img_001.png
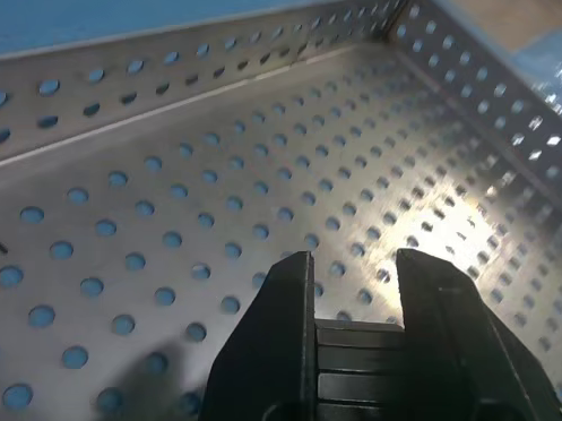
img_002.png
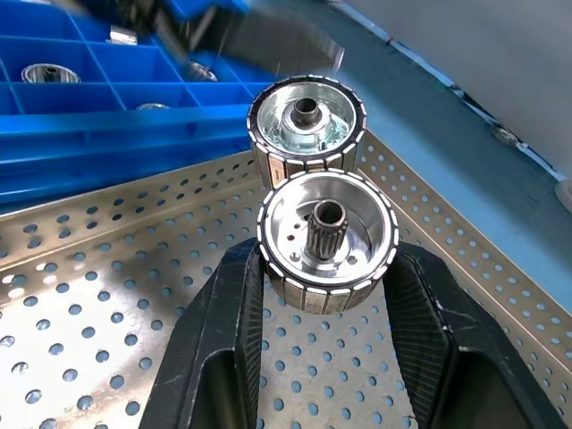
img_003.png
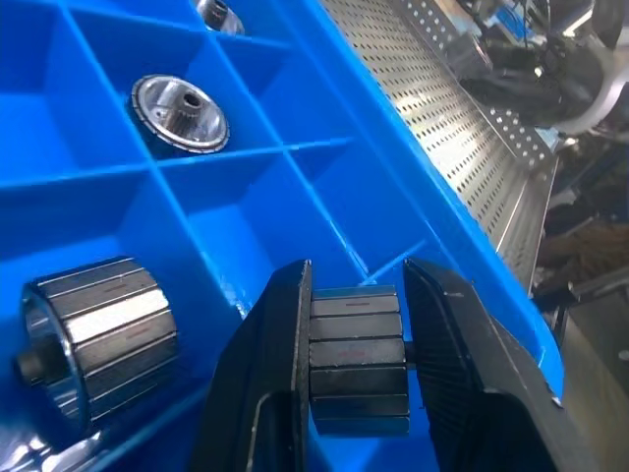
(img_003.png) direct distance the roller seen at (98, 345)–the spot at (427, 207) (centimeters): 12.9
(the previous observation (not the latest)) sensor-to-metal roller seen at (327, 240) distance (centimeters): 8.5
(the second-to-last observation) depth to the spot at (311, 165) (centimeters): 10.5
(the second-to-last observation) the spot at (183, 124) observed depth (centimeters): 21.8
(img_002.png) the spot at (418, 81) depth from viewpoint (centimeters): 62.3
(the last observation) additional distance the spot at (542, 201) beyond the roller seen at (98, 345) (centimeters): 50.4
